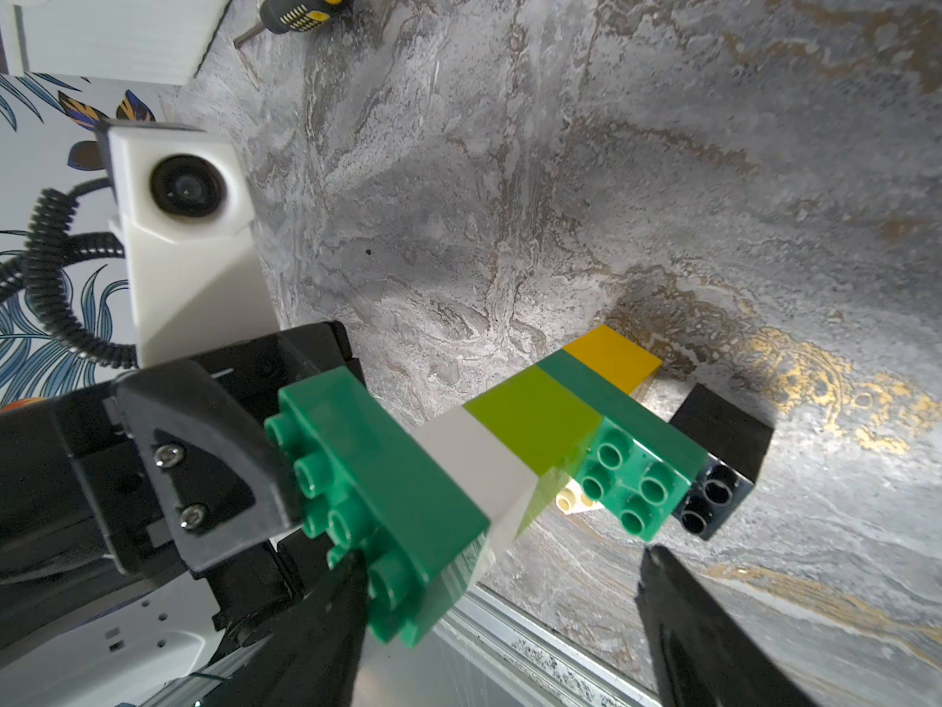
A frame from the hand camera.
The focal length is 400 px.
required TCP move to reach the giraffe at (538, 416): Right by 0.3 inches / up by 0.5 inches / forward by 1.5 inches.
